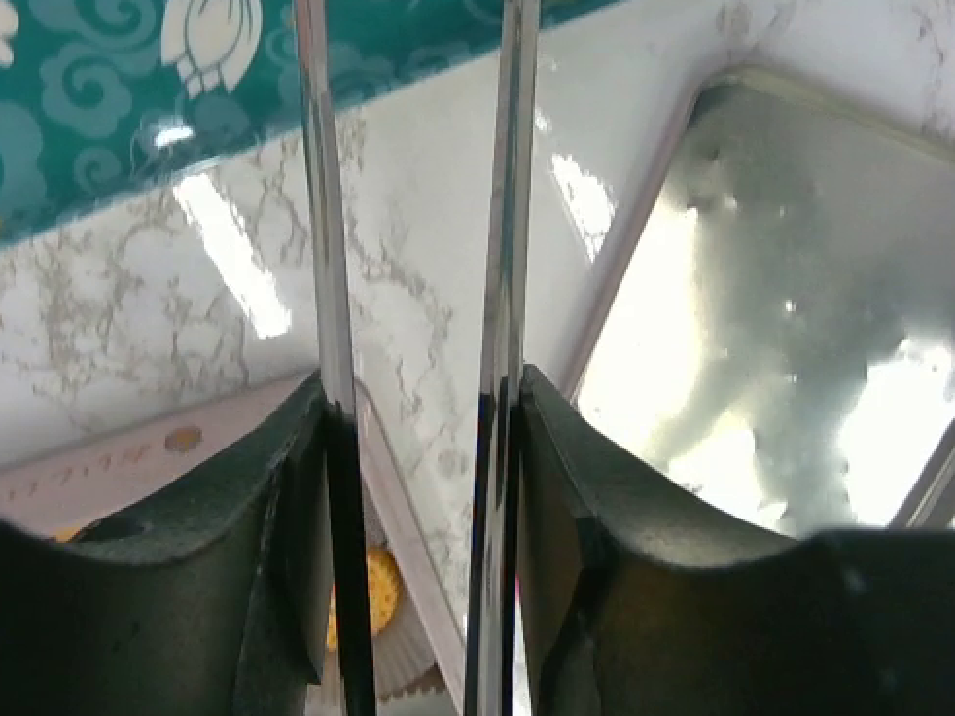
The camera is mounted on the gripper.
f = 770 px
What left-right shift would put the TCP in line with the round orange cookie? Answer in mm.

left: 17mm

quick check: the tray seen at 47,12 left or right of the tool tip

left

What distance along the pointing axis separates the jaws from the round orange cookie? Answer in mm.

15mm

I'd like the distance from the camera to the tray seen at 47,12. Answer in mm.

239mm

